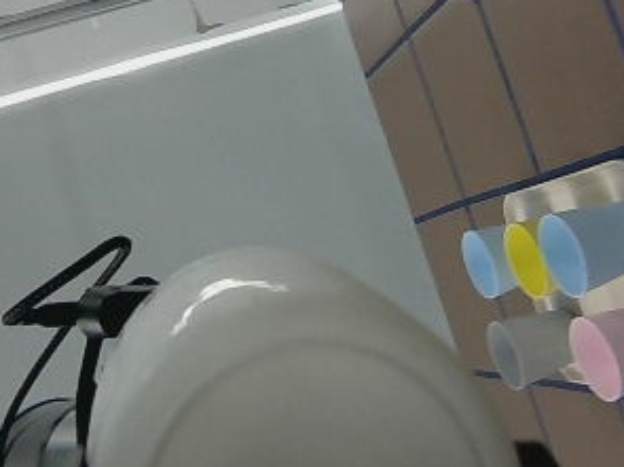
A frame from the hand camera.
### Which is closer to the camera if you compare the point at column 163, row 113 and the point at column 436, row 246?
the point at column 436, row 246

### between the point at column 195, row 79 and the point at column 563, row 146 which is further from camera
the point at column 195, row 79

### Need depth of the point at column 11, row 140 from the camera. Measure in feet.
8.7 ft

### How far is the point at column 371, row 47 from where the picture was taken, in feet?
4.9 ft

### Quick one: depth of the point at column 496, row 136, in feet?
3.8 ft

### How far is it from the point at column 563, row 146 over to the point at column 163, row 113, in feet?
6.1 ft

